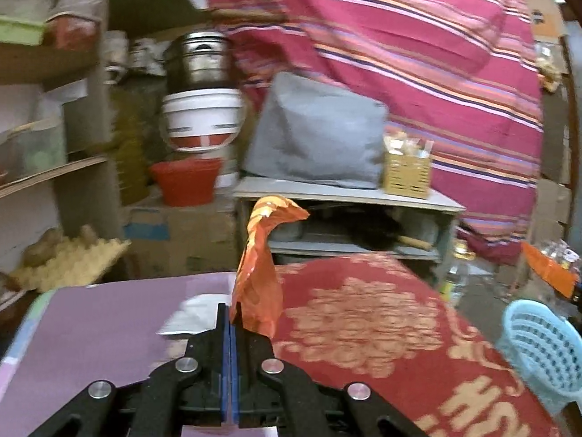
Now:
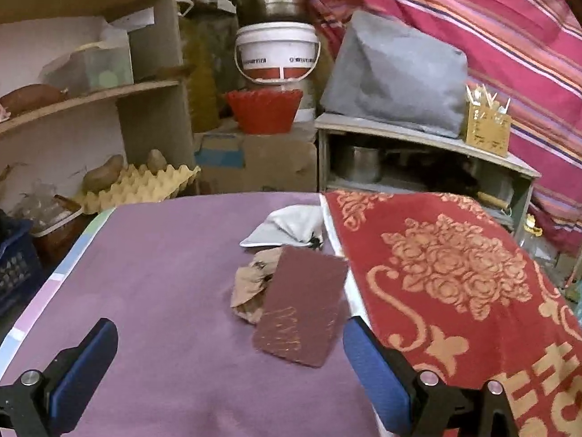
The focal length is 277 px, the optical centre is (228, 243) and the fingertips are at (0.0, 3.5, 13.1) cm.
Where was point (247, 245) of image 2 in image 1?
[164, 333]
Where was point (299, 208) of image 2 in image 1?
[207, 298]
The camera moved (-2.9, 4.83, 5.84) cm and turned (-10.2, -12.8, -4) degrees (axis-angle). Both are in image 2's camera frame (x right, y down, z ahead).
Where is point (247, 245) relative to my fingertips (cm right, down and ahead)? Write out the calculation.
Match in image 1: (164, 333)
Lens distortion: too large to triangulate
Depth by eye ≈ 31.2 cm
Right of the camera = (x − centre x) × depth / focal length = (247 − 228) × 31.2 / 277 = 2.1 cm
Down from the camera = (y − centre y) × depth / focal length = (245 − 243) × 31.2 / 277 = 0.2 cm
From the fingertips = (right, down, depth) − fingertips = (2.1, 0.2, 31.2) − (0.0, 3.5, 13.1) = (2.1, -3.3, 18.1) cm
Between the fingers? no
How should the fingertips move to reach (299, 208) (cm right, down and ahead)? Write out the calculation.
Match in image 1: (207, 298)
Lens distortion: small
Without the rotation = (207, 298) rotated by (10.2, 12.8, 4) degrees = (267, 249)
Parallax in y = 249 − 208 = 41 px
Pixels from centre = 249 − 243 = 6 px
Depth = (focal length × move down − pixels from centre × move ahead) / parallax = (277 × 4.83 − 6 × 5.84) / 41 = (1337.91 − 35.04) / 41 = 1302.87 / 41 = 31.8 cm
Right of the camera ≈ 8.3 cm
Down from the camera ≈ -4.1 cm
From the fingertips = (right, down, depth) − fingertips = (8.3, -4.1, 31.8) − (0.0, 3.5, 13.1) = (8.3, -7.6, 18.7) cm
Between the fingers? no
